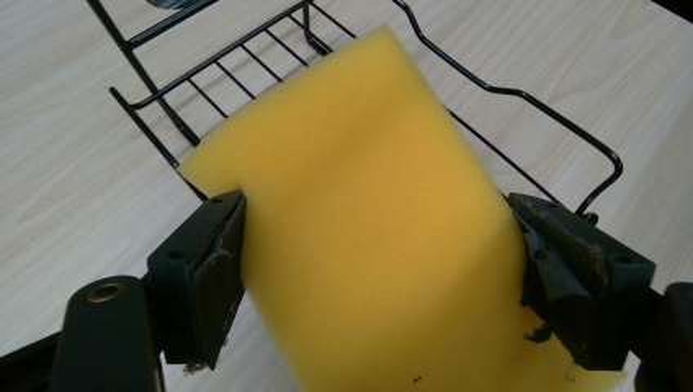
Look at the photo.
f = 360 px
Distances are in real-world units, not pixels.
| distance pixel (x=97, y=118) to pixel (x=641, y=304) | 0.263 m. |
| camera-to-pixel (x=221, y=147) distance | 0.105 m. |
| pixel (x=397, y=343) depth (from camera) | 0.086 m. |
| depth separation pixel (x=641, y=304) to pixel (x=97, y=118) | 0.150 m. |
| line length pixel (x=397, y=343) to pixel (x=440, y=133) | 0.058 m. |
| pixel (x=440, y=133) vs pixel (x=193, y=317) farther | Pixel (x=440, y=133). |
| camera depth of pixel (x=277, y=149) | 0.100 m. |
